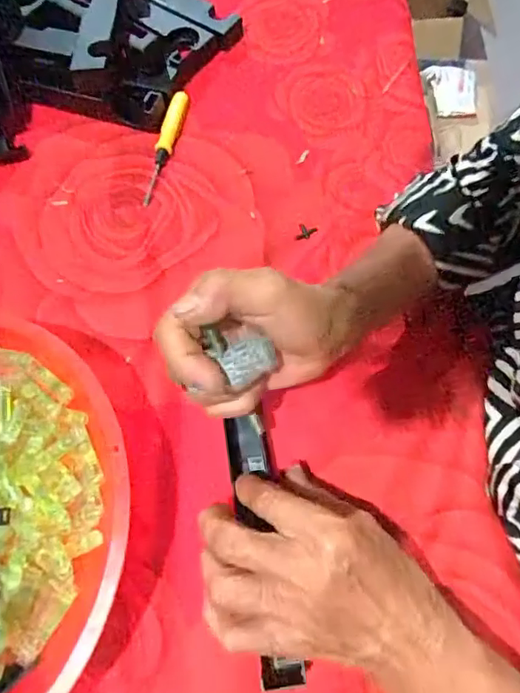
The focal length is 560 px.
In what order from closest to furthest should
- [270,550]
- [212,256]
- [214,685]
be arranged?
[270,550], [214,685], [212,256]

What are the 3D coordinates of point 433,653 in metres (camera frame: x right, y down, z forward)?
(0.081, 0.143, 0.292)

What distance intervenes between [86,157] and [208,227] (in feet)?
0.496

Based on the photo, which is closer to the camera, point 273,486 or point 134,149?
point 273,486

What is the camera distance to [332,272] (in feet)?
1.394

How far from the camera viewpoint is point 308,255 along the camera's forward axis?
0.433 m

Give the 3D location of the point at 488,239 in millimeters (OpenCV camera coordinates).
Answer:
(144, -70, 356)

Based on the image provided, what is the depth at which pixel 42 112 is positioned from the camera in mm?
512

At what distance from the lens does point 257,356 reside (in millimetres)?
292

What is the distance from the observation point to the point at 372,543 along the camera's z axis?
0.296 metres

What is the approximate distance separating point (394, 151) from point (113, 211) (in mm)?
251

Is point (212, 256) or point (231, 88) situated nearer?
point (212, 256)

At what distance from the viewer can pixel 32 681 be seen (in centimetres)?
31.6

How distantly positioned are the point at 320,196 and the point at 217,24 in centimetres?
22.0

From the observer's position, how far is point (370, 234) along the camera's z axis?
439 millimetres

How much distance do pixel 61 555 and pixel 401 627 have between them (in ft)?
0.639

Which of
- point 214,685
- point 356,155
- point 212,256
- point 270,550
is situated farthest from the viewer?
point 356,155

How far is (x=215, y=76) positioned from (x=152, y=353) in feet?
0.939

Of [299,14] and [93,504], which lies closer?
[93,504]

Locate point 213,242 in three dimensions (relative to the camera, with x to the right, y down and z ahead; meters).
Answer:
(-0.037, -0.084, 0.434)

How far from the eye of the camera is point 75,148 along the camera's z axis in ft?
1.643

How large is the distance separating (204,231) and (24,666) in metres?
0.302

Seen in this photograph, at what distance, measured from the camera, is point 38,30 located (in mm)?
479
